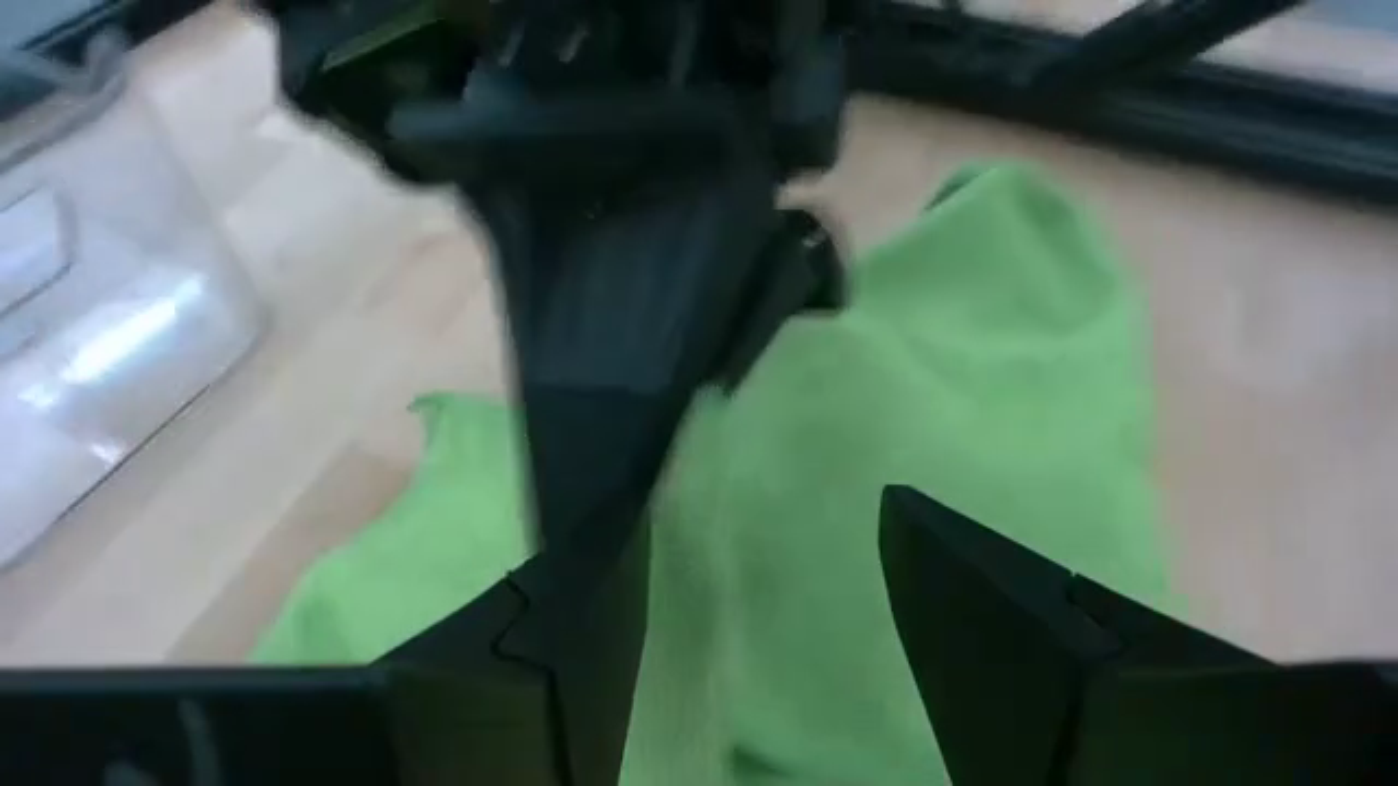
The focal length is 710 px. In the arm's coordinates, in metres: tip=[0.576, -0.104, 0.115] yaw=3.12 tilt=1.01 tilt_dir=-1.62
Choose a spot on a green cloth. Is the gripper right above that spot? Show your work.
Green cloth: at (964, 391)
Where the gripper would land: (732, 693)
Error right in the image ≈ 0.084 m
Error up in the image ≈ 0.101 m
Image right, in the arm's axes = (cos(yaw), sin(yaw)) = (cos(3.12), sin(3.12)) = (-1.000, 0.022)
Image up, in the arm's axes = (-sin(yaw), cos(yaw)) = (-0.022, -1.000)
Move = error right × image right + error up × image up = 0.084 × (-1.000, 0.022) + 0.101 × (-0.022, -1.000) = (-0.086, -0.099) m
New position = tip + move = (0.576, -0.104) + (-0.086, -0.099) = (0.490, -0.203) m
Length of the move = √((-0.086)² + (-0.099)²) = 0.131 m
Lined up (within 0.02 m)? 0.131 ≥ 0.02, so no
